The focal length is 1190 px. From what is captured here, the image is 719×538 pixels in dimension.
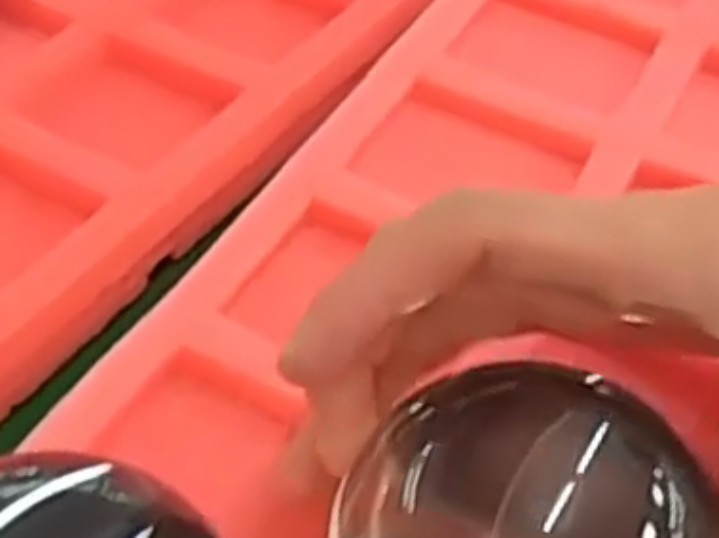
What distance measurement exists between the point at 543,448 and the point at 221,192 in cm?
17.3

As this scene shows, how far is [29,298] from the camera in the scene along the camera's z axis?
330 mm

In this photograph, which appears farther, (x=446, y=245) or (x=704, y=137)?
(x=704, y=137)

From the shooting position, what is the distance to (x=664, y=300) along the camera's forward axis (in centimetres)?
23.5

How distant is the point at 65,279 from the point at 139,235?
1.13 inches

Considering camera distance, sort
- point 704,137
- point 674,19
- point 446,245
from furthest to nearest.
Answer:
point 674,19 → point 704,137 → point 446,245

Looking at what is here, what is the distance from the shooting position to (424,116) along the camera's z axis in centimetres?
39.6

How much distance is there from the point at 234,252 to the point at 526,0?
0.165 meters

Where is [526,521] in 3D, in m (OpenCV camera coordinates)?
(0.031, 0.047, 0.231)

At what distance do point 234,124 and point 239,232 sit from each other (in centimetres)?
5.9

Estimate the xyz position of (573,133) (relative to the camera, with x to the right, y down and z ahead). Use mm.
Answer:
(68, -44, 387)

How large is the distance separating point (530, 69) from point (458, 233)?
0.616 ft

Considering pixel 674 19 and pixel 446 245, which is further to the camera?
pixel 674 19

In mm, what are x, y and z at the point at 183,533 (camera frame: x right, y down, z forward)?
(-33, 50, 227)

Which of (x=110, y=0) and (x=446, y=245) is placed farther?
(x=110, y=0)

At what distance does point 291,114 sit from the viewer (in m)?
0.402

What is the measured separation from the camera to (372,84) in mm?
398

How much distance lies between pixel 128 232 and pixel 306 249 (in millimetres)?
54

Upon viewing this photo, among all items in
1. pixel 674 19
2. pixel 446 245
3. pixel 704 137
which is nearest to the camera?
pixel 446 245

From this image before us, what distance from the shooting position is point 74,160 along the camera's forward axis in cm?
37.5

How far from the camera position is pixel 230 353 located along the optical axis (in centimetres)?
31.5

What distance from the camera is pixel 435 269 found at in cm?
23.5

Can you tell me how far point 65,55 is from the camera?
0.415 m
